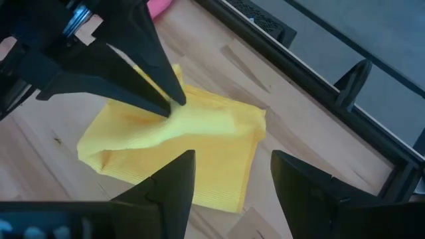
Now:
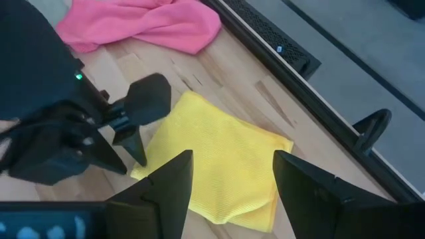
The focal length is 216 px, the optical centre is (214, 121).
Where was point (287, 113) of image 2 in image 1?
[259, 78]
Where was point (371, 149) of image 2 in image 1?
[353, 104]
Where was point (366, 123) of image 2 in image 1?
[345, 79]
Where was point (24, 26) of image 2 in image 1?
moved
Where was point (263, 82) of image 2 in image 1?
[230, 47]
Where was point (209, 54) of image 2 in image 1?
[166, 22]
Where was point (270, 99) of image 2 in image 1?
[240, 65]
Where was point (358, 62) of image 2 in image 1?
[335, 32]
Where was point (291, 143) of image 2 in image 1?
[267, 108]
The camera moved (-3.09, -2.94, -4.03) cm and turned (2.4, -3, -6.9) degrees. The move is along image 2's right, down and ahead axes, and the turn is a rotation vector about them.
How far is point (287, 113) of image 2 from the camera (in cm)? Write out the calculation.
Same point in image 1: (259, 78)
Lens distortion: small
Corrected for the turn = (259, 78) rotated by (-2.4, 3, 6.9) degrees = (275, 93)
Parallax in y = 93 - 113 = -20 px
Pixels from centre = 93 - 121 = -28 px
Depth = (focal length · move down - pixels from centre · move ahead) / parallax = (216 · (-2.94) - (-28) · (-4.03)) / (-20) = (-635.04 - 112.84) / (-20) = -747.88 / (-20) = 37.4 cm
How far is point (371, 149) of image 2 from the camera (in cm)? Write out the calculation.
Same point in image 1: (353, 104)
Lens distortion: small
Corrected for the turn = (353, 104) rotated by (-2.4, 3, 6.9) degrees = (370, 131)
Parallax in y = 131 - 149 = -18 px
Pixels from centre = 131 - 121 = 10 px
Depth = (focal length · move down - pixels from centre · move ahead) / parallax = (216 · (-2.94) - 10 · (-4.03)) / (-18) = (-635.04 - (-40.3)) / (-18) = -594.74 / (-18) = 33.0 cm
